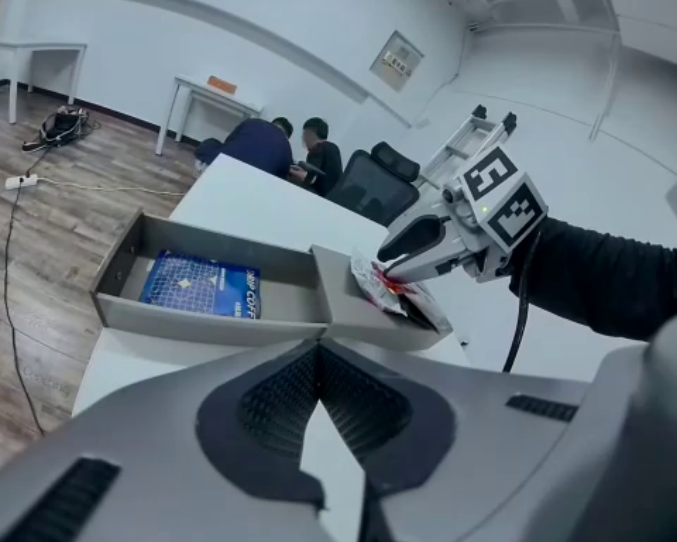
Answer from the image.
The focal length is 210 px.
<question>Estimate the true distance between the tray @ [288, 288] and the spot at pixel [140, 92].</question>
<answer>295 cm</answer>
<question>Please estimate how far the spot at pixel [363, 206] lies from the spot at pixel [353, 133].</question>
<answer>149 cm</answer>
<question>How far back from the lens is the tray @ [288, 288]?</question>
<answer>29 cm</answer>
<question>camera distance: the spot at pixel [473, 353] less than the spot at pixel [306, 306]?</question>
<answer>No</answer>
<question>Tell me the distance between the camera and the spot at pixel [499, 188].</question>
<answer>16 cm</answer>
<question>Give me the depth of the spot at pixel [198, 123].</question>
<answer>170 cm</answer>
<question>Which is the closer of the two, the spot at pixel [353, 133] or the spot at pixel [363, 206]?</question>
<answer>The spot at pixel [363, 206]</answer>
